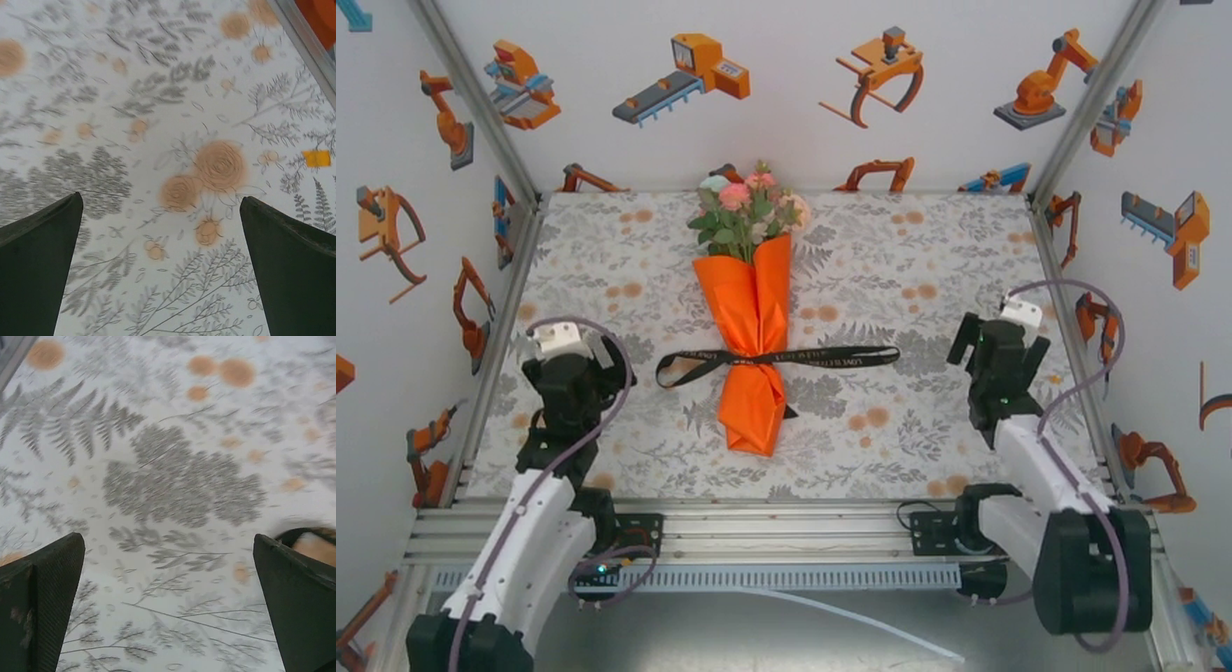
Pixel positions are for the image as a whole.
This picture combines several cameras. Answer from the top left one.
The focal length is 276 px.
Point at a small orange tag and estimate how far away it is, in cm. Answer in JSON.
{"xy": [316, 158], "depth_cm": 24.1}
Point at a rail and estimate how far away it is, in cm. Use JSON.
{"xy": [323, 63], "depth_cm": 27.2}
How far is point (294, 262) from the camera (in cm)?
9.0
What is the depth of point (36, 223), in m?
0.102
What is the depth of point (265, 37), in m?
0.266
